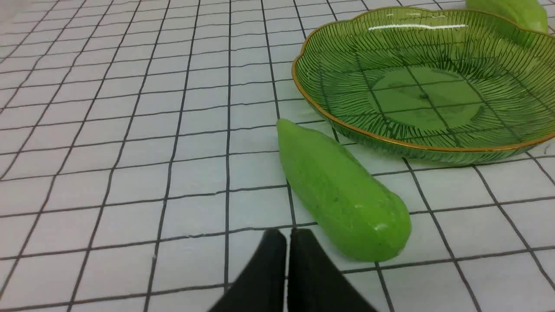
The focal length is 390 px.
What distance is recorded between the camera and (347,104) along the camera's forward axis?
374 mm

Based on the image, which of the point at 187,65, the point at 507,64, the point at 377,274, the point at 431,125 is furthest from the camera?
the point at 187,65

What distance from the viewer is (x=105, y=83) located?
43.7 centimetres

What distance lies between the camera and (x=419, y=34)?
428 mm

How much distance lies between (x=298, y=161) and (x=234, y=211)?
0.061 m

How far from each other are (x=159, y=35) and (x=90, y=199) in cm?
29.5

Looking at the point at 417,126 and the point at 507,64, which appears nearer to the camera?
the point at 417,126

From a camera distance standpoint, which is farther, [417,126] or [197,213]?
[417,126]

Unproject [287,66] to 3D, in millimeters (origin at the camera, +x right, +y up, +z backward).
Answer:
(9, 106, -440)

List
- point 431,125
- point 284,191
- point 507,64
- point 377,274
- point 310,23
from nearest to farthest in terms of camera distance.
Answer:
1. point 377,274
2. point 284,191
3. point 431,125
4. point 507,64
5. point 310,23

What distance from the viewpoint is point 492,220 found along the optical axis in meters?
0.267

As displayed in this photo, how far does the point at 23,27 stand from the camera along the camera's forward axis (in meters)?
0.573

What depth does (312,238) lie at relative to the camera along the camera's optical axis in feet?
0.346

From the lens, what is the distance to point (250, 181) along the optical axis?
1.013 ft

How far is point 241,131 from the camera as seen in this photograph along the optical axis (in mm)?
357

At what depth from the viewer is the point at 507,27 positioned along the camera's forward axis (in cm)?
39.7

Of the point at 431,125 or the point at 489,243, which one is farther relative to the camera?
the point at 431,125

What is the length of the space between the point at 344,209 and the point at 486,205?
11.6cm

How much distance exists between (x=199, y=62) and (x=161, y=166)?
0.589 ft

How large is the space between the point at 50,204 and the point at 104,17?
0.381 m

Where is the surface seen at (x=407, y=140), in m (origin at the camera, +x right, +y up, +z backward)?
(0.108, 0.018, -0.331)

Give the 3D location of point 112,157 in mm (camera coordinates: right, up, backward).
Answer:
(-145, 3, -342)

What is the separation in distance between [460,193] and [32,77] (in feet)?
1.538
